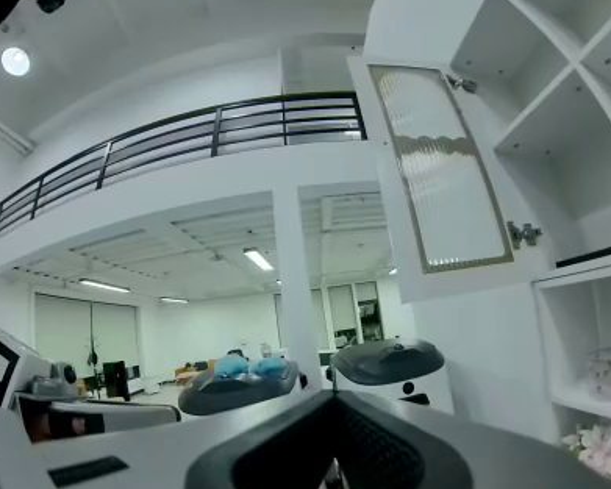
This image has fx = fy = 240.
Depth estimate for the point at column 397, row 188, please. approx. 43 cm
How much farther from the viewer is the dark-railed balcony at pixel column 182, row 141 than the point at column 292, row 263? approx. 68 cm
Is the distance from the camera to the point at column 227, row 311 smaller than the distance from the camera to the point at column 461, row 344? nope
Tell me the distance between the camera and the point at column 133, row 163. approx. 253 cm
